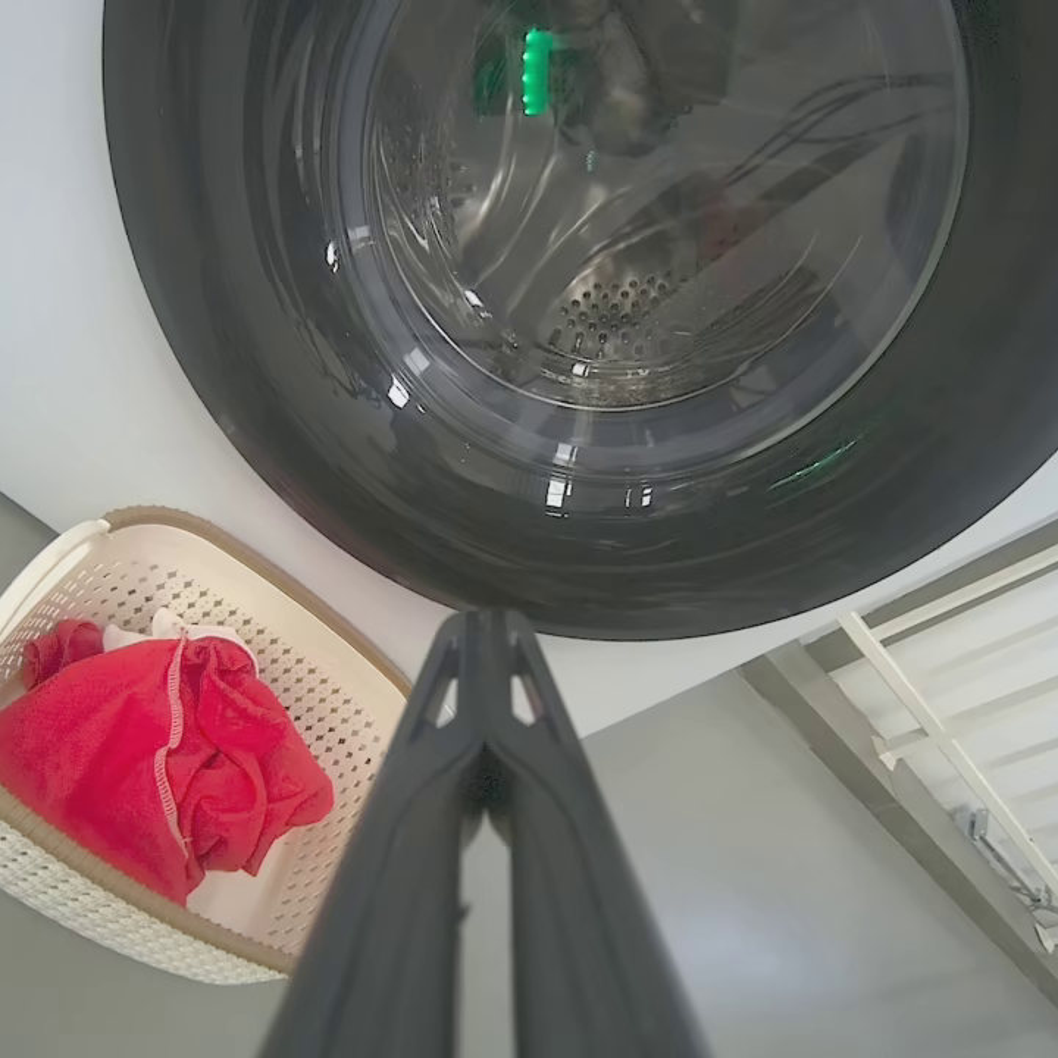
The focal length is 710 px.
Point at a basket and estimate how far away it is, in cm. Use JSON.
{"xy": [146, 560], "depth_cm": 50.0}
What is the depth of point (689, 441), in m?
0.434
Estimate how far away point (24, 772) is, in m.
0.377
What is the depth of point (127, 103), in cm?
32.4
